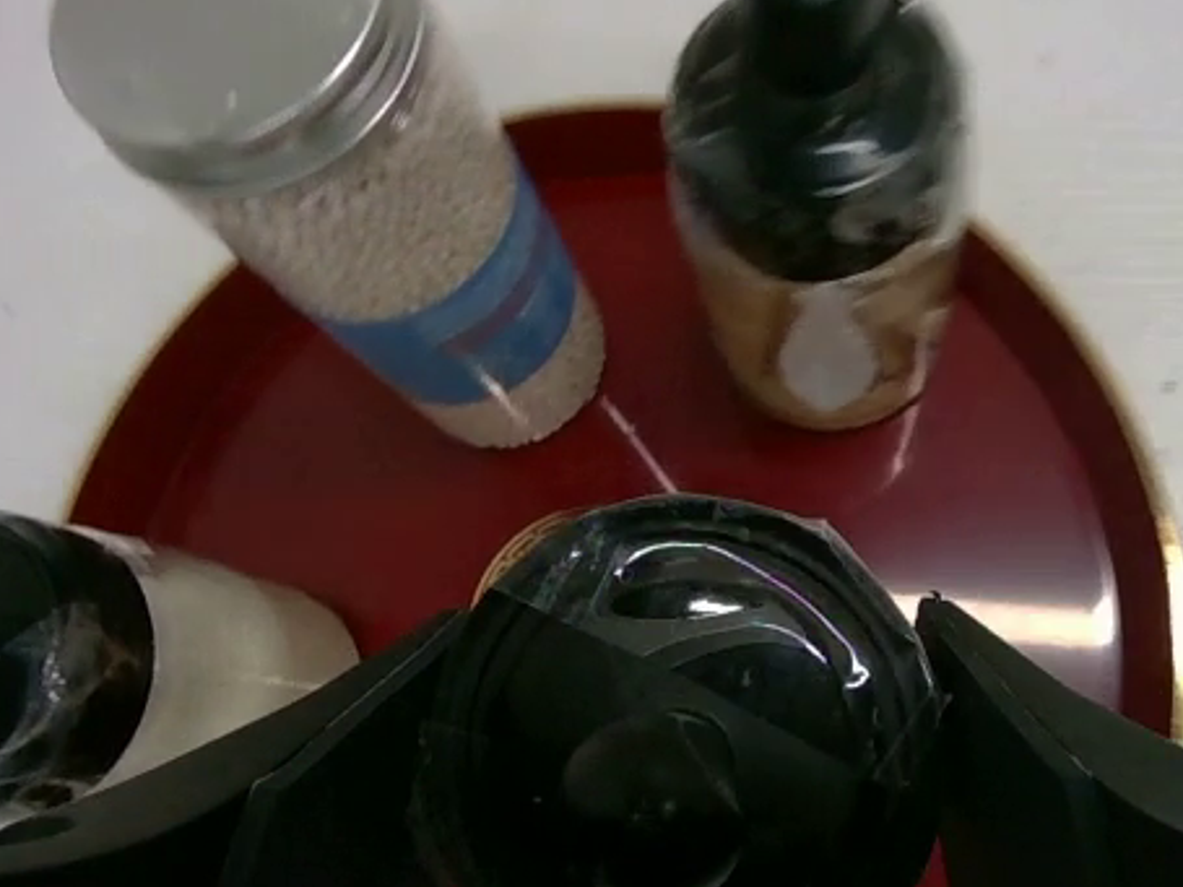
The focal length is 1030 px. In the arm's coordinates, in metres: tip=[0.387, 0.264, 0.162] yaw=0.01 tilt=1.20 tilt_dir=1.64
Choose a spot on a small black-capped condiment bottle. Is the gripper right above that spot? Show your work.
Small black-capped condiment bottle: pixel (817, 105)
Going straight down, the gripper lands at: (698, 630)
Offset right in the picture ≈ 0.020 m
Offset up in the picture ≈ 0.097 m
Picture right, in the arm's axes = (cos(yaw), sin(yaw)) = (cos(0.01), sin(0.01)) = (1.000, 0.010)
Picture up, in the arm's axes = (-sin(yaw), cos(yaw)) = (-0.010, 1.000)
Move = offset right · picture right + offset up · picture up = 0.020 · (1.000, 0.010) + 0.097 · (-0.010, 1.000) = (0.019, 0.097) m
New position = tip + move = (0.387, 0.264) + (0.019, 0.097) = (0.406, 0.361) m
Distance to move = √(0.019² + 0.097²) = 0.099 m
Lined up (within 0.02 m)? 0.099 ≥ 0.02, so no
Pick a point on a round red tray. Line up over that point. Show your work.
Round red tray: pixel (250, 451)
Going straight down, the gripper lands at: (698, 630)
Offset right in the picture ≈ -0.161 m
Offset up in the picture ≈ 0.085 m
Picture right, in the arm's axes = (cos(yaw), sin(yaw)) = (cos(0.01), sin(0.01)) = (1.000, 0.010)
Picture up, in the arm's axes = (-sin(yaw), cos(yaw)) = (-0.010, 1.000)
Move = offset right · picture right + offset up · picture up = -0.161 · (1.000, 0.010) + 0.085 · (-0.010, 1.000) = (-0.162, 0.083) m
New position = tip + move = (0.387, 0.264) + (-0.162, 0.083) = (0.225, 0.347) m
Distance to move = √((-0.162)² + 0.083²) = 0.182 m
Lined up before moving (within 0.02 m)? 0.182 ≥ 0.02, so no
